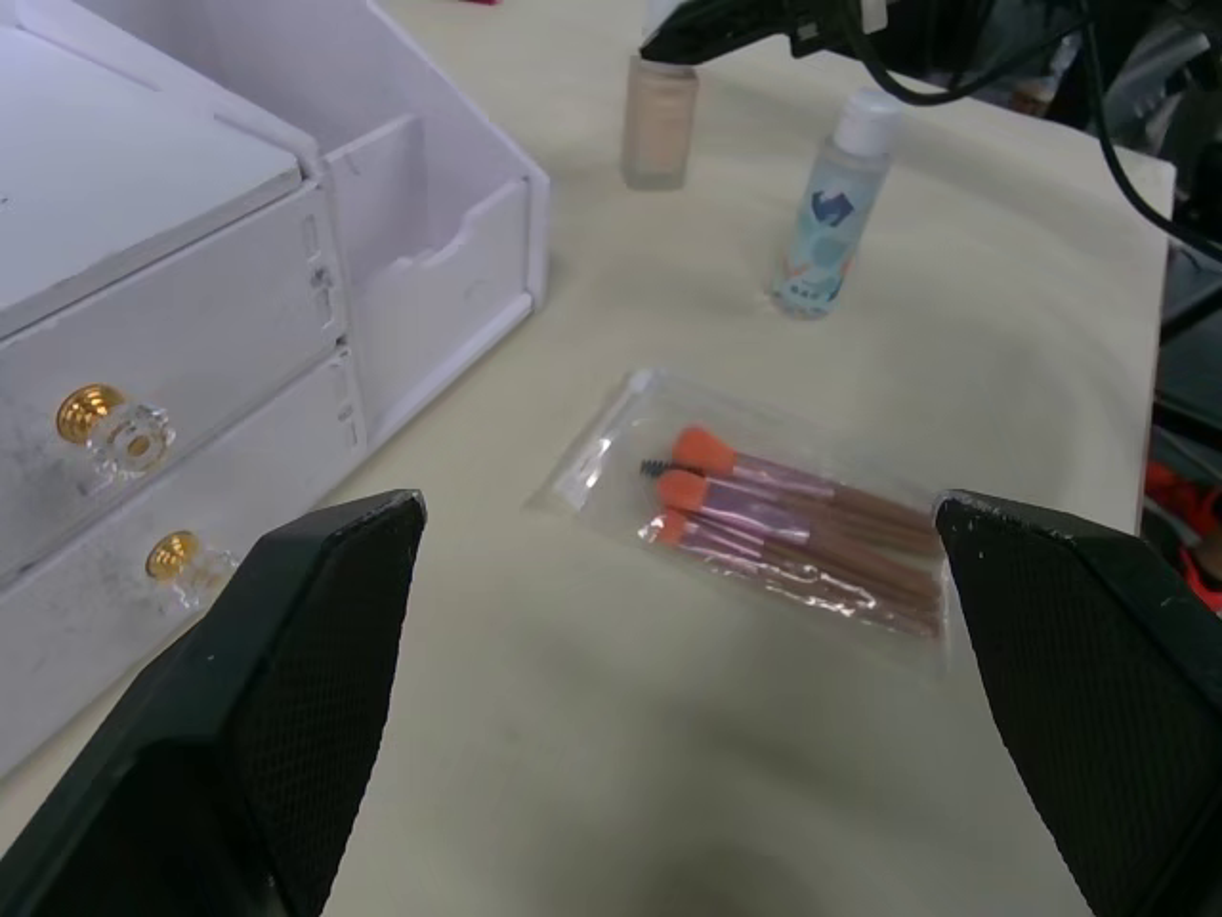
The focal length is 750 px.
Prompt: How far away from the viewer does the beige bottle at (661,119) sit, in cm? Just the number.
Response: 40.2

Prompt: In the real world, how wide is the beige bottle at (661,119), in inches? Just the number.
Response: 1.5

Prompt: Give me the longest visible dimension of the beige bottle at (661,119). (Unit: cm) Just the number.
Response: 7.0

